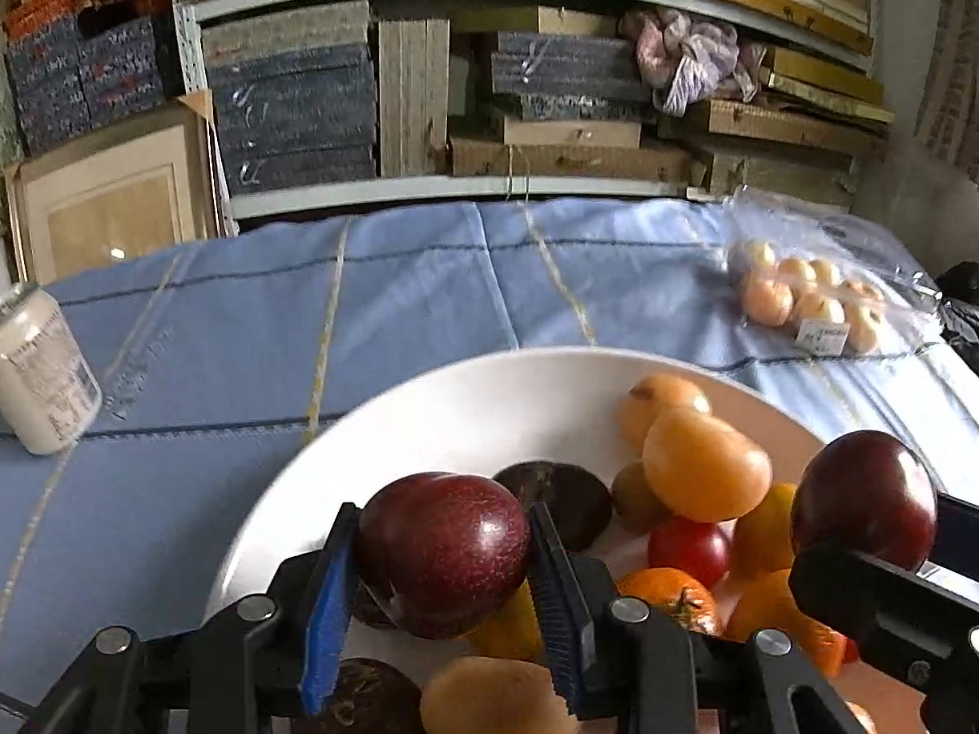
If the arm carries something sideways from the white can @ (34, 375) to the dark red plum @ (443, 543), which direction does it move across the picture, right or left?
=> right
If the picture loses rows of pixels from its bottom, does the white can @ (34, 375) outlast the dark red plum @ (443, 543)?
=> yes
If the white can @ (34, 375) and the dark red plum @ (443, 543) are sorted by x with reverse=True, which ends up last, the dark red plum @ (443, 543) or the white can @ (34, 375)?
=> the white can
